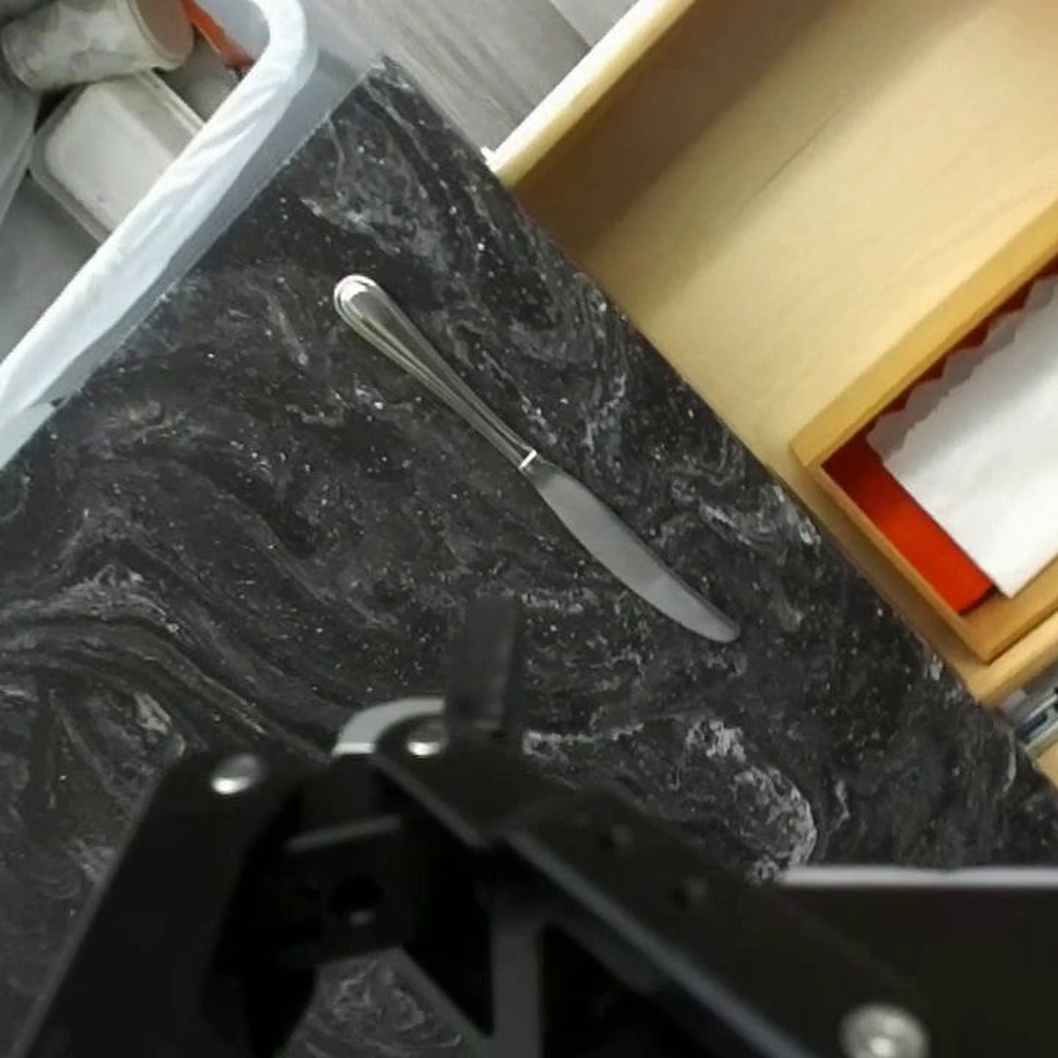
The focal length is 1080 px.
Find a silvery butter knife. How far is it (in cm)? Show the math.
Location: (604, 529)
Edge pixels: (339, 282), (717, 643)
Size in the image = sqrt((717 - 339)**2 + (643 - 282)**2) = 523 px
Physical size ~ 22.9 cm
Distance = focal length * physical size / size in the image = 1080 * 22.9 / 523 = 47.3 cm
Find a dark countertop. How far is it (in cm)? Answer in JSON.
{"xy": [110, 601], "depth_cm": 49.9}
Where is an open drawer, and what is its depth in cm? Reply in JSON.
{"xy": [848, 204], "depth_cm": 59.0}
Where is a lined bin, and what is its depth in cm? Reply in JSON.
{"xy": [171, 237], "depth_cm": 62.7}
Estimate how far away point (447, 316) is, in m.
0.46
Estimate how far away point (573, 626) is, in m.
0.50
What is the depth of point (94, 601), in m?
0.50
